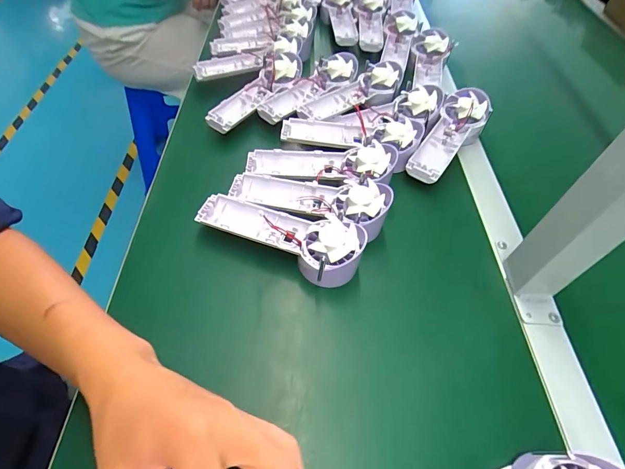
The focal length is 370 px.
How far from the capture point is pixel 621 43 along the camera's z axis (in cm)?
100.7

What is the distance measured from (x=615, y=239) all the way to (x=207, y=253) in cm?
36.9

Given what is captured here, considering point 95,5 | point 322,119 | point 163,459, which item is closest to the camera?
point 163,459

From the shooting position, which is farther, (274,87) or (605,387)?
(605,387)

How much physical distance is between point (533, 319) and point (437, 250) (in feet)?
0.36

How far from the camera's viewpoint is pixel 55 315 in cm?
26.5

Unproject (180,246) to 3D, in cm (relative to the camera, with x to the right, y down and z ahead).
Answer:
(-14.7, 1.3, 39.7)

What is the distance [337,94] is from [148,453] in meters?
0.49

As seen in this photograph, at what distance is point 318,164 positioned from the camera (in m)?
0.46

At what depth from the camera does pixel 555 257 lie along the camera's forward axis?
0.34m

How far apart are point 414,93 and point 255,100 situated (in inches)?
8.82

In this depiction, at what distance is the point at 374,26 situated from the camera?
0.76 metres

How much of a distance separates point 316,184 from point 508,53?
0.88 metres

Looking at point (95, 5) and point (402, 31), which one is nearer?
point (402, 31)

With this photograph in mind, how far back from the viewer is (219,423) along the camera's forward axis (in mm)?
208

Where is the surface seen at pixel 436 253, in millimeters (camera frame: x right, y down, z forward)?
(132, 20, 410)

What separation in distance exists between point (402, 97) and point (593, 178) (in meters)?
0.29

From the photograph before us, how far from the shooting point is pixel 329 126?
49.1 centimetres

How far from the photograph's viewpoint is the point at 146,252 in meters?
0.39

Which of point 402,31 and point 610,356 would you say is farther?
point 610,356

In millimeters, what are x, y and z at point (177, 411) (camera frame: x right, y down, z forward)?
(-78, 102, 208)

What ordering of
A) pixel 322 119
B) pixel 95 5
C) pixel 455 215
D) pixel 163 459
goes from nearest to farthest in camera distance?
pixel 163 459, pixel 455 215, pixel 322 119, pixel 95 5

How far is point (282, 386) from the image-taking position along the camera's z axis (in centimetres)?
31.3
